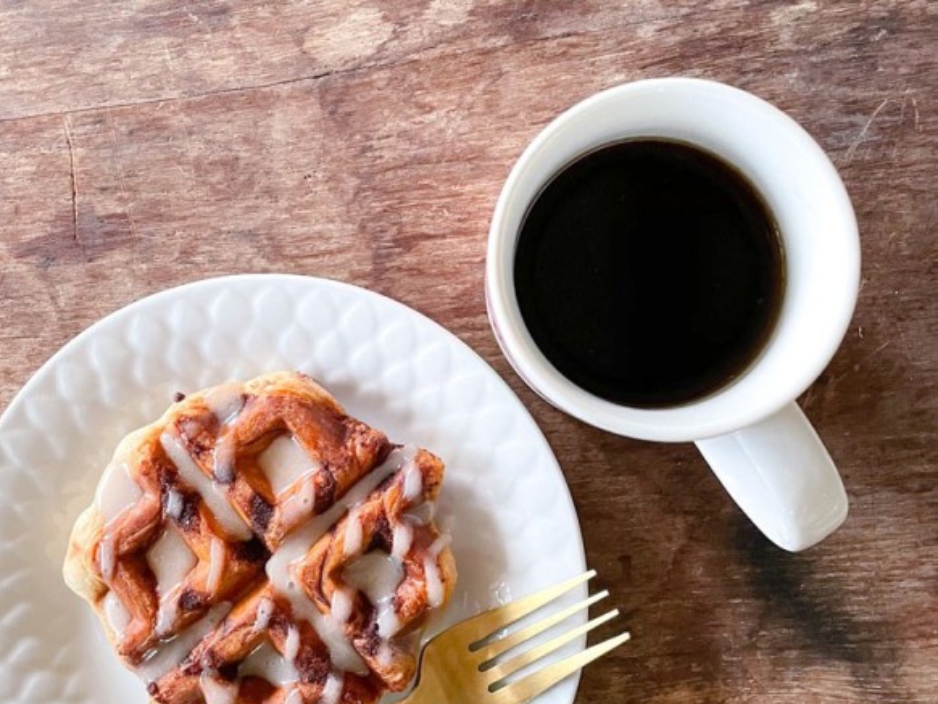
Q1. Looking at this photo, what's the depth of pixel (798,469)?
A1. Roughly 402 mm.

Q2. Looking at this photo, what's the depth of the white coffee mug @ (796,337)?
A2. Roughly 396 mm.

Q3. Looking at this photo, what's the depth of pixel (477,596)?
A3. Roughly 445 mm.

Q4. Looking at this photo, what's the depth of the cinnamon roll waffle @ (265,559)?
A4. Roughly 430 mm.

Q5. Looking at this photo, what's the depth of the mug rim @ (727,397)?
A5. Roughly 400 mm.

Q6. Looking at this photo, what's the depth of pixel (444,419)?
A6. Roughly 437 mm.

